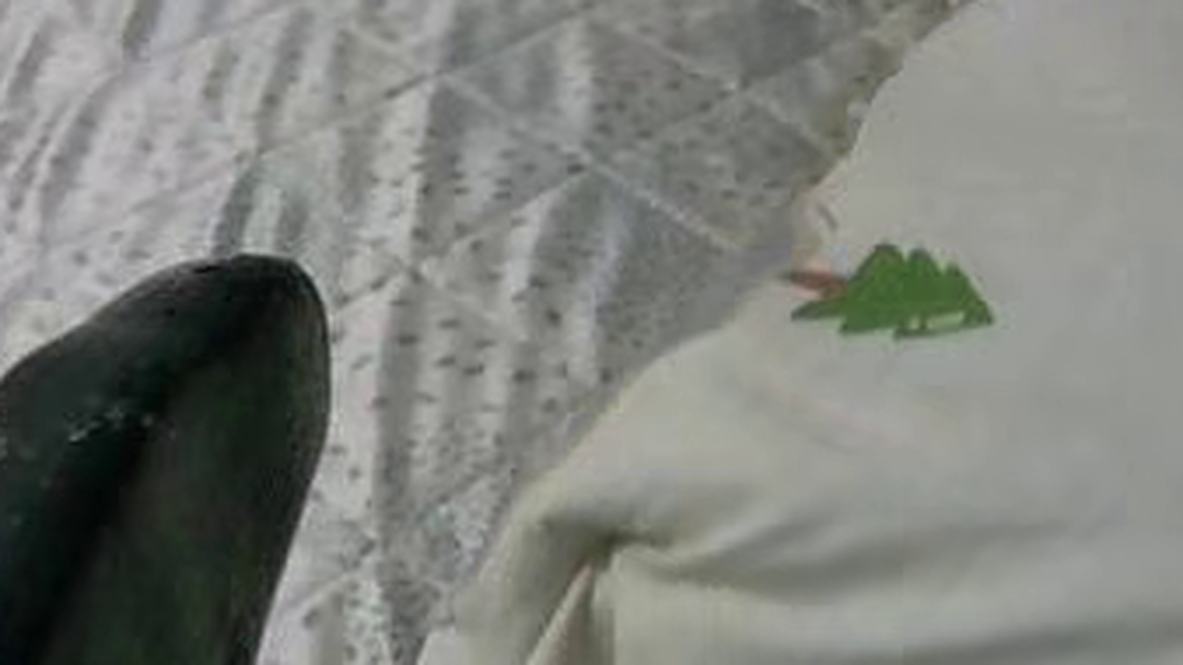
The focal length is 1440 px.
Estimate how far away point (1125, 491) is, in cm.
31.0
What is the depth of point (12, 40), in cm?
64.7
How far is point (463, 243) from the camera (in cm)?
56.1
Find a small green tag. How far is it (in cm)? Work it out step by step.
Position in the image: (901, 295)
Endpoints: (826, 287), (983, 298)
Size in the image = √((983 - 826)² + (298 - 287)²) = 157 px
Actual size ≈ 4.1 cm
Depth = focal length · actual size / size in the image = 1440 · 4.1 / 157 = 37.6 cm
